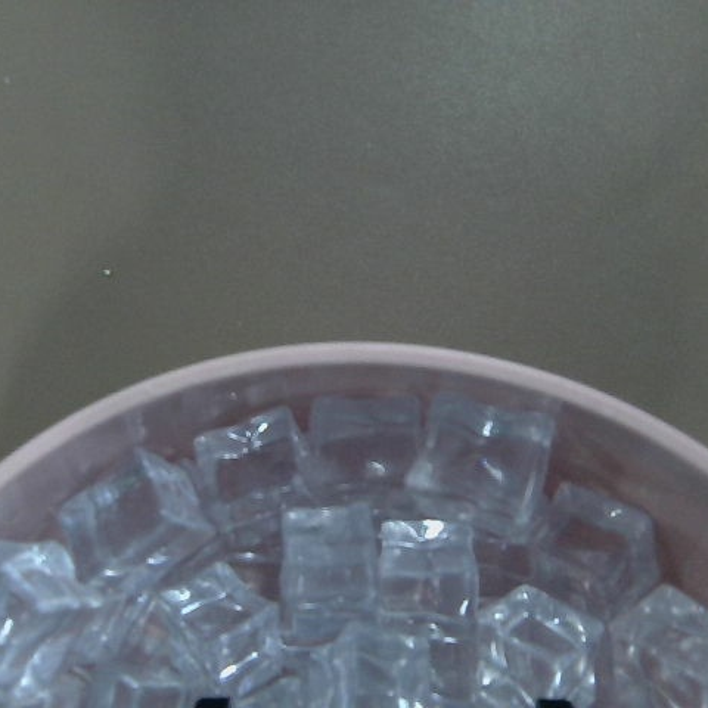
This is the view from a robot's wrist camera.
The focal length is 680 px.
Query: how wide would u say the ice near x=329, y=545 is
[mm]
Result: Maybe 21 mm.
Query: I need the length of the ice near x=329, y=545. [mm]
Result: My estimate is 30 mm.
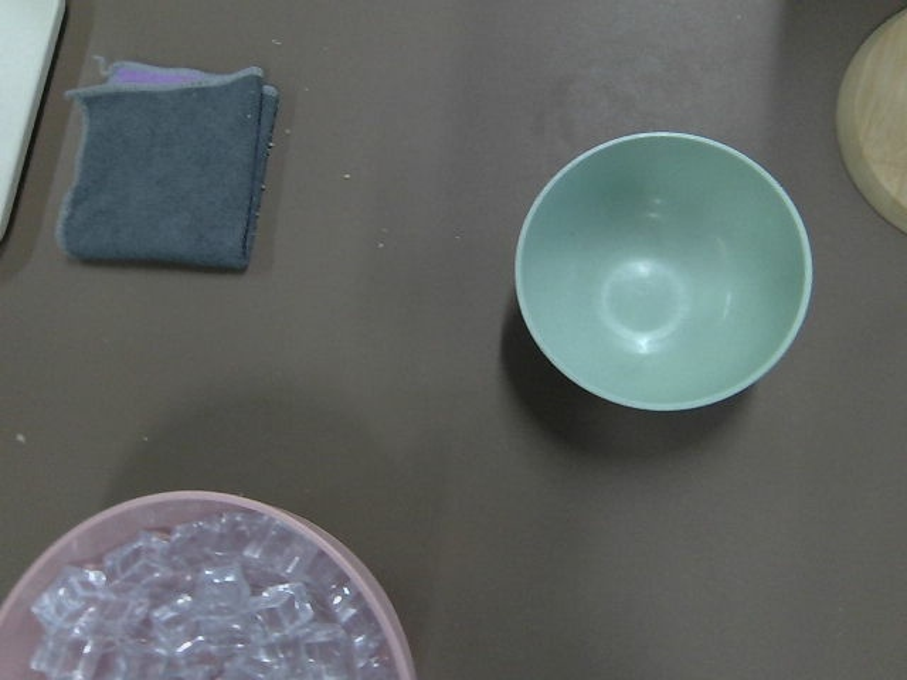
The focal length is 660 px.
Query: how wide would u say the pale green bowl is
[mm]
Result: Maybe 134 mm.
